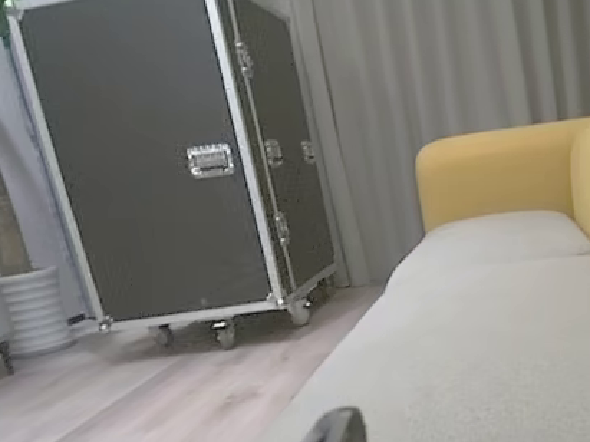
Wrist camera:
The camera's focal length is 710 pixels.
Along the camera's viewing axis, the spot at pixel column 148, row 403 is two hundred thirty-three centimetres out.
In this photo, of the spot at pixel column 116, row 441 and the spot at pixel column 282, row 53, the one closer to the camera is the spot at pixel column 116, row 441.
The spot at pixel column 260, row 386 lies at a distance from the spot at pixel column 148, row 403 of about thirty-six centimetres.
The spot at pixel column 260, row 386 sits two hundred twenty-three centimetres from the camera.
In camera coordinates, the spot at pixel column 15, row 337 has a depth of three hundred thirty-six centimetres.
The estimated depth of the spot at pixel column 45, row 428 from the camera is two hundred twenty-seven centimetres.
